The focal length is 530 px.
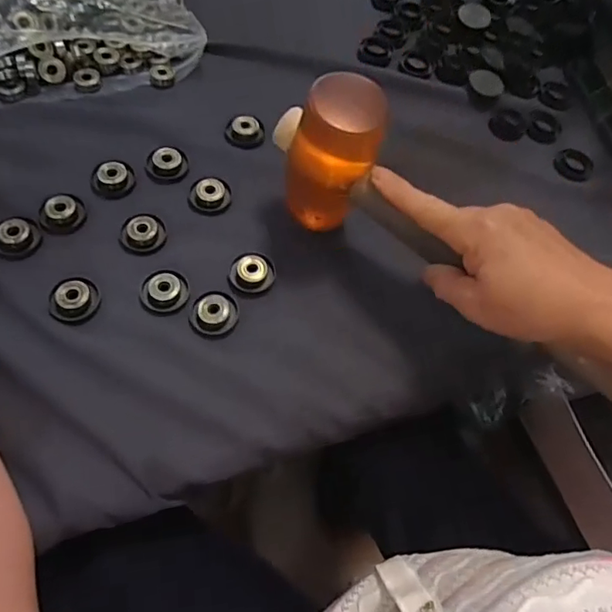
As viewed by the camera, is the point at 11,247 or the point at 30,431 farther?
the point at 11,247

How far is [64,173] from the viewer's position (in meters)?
0.42

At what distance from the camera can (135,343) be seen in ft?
1.18

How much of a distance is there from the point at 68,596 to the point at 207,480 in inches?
5.65

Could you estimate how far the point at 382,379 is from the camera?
0.37 metres

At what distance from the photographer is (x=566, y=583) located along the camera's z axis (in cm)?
23.4

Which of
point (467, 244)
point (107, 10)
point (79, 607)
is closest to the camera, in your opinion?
point (467, 244)

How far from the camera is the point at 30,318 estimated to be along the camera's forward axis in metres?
0.36

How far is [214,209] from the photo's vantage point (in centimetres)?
42.0

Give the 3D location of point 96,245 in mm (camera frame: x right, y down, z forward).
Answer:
(-156, -45, 398)

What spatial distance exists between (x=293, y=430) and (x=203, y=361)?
7.6 cm

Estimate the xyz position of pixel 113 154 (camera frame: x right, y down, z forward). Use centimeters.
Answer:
(-15.7, -12.3, 43.5)

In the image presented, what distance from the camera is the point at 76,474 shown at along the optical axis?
311mm

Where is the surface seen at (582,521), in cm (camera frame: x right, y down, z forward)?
(36.5, 28.5, 70.6)

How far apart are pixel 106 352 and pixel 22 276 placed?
8.7 centimetres

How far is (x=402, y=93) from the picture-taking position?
0.49 m

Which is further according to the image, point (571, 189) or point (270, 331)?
point (571, 189)

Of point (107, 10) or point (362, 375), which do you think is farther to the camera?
point (107, 10)

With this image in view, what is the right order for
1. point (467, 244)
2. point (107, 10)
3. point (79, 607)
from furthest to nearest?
point (107, 10)
point (79, 607)
point (467, 244)

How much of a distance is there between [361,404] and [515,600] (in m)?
0.15

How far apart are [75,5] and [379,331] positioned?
1.297 feet

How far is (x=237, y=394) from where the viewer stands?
0.35m

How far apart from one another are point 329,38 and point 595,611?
0.49 metres
